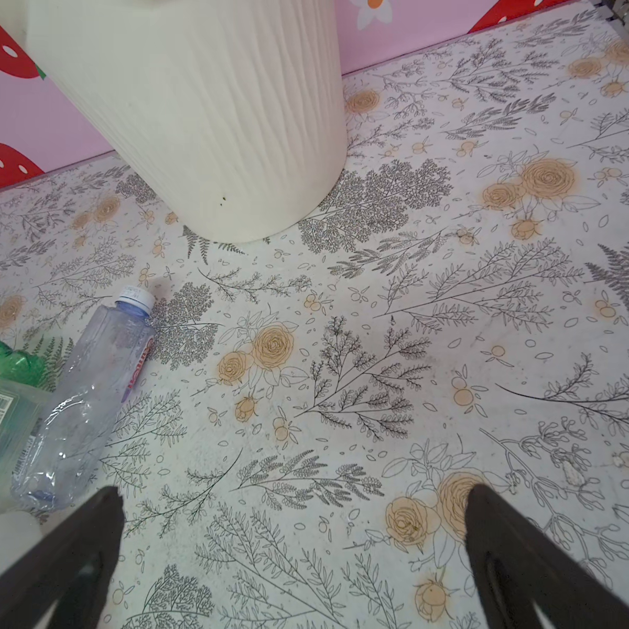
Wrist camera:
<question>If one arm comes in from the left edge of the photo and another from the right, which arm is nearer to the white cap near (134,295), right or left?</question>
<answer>Left.</answer>
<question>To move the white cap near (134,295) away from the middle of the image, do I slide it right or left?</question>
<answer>Left.</answer>
